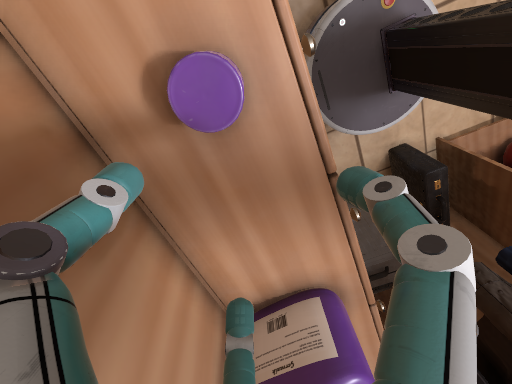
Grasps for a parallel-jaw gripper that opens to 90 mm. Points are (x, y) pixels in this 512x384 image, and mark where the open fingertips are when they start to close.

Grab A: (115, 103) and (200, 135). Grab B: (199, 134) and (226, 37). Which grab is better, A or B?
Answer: B

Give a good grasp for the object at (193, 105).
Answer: [[171, 52], [245, 122]]

